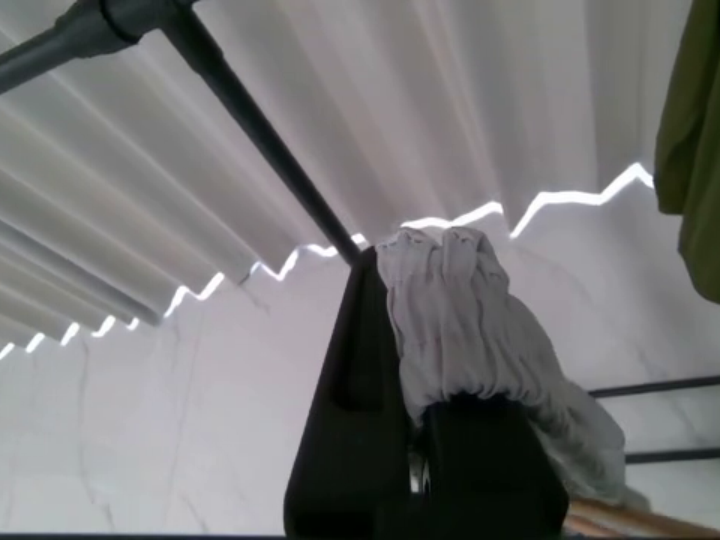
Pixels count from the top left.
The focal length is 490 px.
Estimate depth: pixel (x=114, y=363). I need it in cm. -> 176
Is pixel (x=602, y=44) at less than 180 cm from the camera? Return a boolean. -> True
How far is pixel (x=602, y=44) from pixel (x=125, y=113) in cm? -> 103
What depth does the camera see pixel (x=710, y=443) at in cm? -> 98
